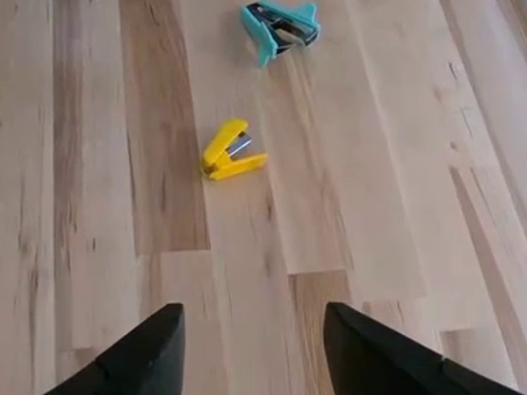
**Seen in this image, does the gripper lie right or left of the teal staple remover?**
Left.

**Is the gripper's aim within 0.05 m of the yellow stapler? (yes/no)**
Yes.

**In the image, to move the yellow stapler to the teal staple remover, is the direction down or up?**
Up.

